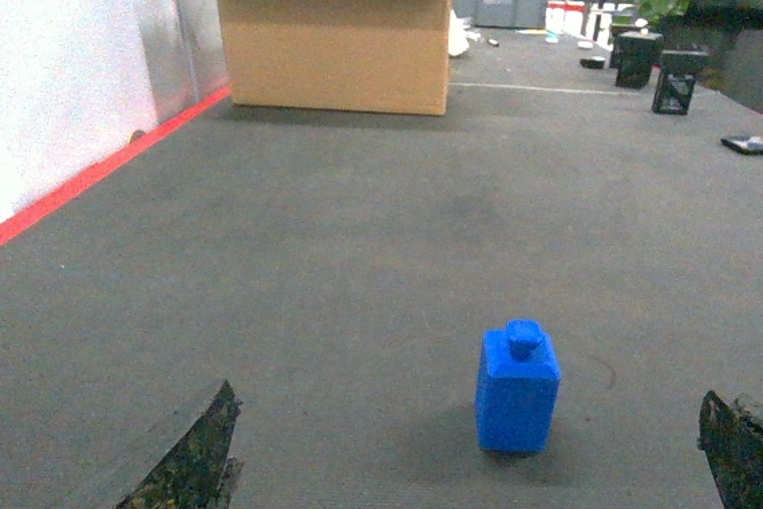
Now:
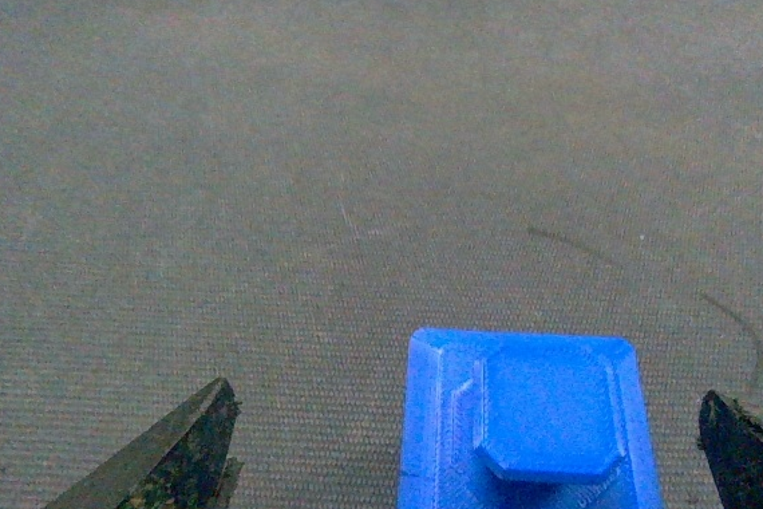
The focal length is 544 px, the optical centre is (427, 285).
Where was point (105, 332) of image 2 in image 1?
[338, 367]
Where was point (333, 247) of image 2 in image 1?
[429, 338]
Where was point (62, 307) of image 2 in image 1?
[315, 359]
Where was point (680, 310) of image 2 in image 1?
[581, 359]
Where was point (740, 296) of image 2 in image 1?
[606, 355]
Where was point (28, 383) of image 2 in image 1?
[312, 384]
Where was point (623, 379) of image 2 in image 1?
[547, 335]
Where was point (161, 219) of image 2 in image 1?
[347, 327]
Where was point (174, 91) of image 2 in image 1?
[333, 276]
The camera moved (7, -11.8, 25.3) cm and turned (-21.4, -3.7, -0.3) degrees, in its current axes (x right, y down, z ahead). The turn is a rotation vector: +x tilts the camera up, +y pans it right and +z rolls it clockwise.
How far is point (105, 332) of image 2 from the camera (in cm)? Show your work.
Match in image 1: (338, 367)
Lens distortion: small
Corrected for the turn = (338, 367) rotated by (21.4, 3.7, 0.3) degrees = (373, 161)
Shift in x = 373 - 105 = 268 px
Pixels from centre = 373 - 427 = -54 px
Depth = (focal length × move right - pixels from centre × move ahead) / shift = (544 × 7 - (-54) × 25.3) / 268 = (3808 - (-1366.2)) / 268 = 5174.2 / 268 = 19.3 cm
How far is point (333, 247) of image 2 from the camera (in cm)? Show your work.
Match in image 1: (429, 338)
Lens distortion: small
Corrected for the turn = (429, 338) rotated by (21.4, 3.7, 0.3) degrees = (466, 131)
Shift in x = 466 - 333 = 133 px
Pixels from centre = 466 - 427 = 39 px
Depth = (focal length × move right - pixels from centre × move ahead) / shift = (544 × 7 - 39 × 25.3) / 133 = (3808 - 986.7) / 133 = 2821.3 / 133 = 21.2 cm
